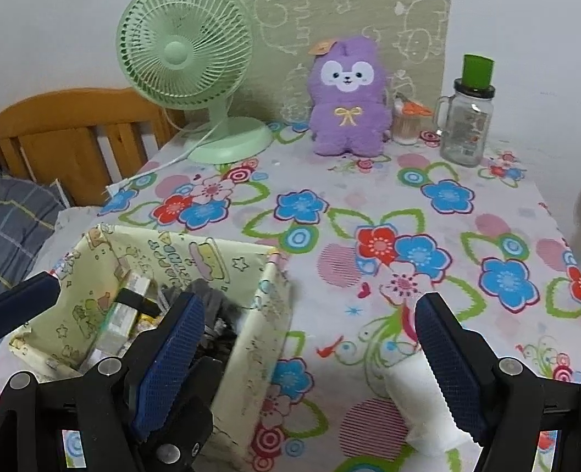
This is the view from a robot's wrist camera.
[INFO] front-most of the white soft block @ (x=422, y=415), the flower-print table @ (x=422, y=206): The white soft block.
[INFO] front-most of the purple plush rabbit @ (x=349, y=101), the green desk fan @ (x=186, y=52): The green desk fan.
[INFO] front-most of the surface at (x=415, y=184), the surface at (x=503, y=344): The surface at (x=503, y=344).
[INFO] front-most of the surface at (x=427, y=39), the surface at (x=296, y=228): The surface at (x=296, y=228).
[INFO] front-most of the surface at (x=479, y=40), the surface at (x=181, y=328): The surface at (x=181, y=328).
[INFO] the surface at (x=90, y=281) depth from viewpoint: 29.2 centimeters.
[INFO] the green desk fan @ (x=186, y=52) to the white soft block @ (x=422, y=415) straight line: 49.9 centimeters.
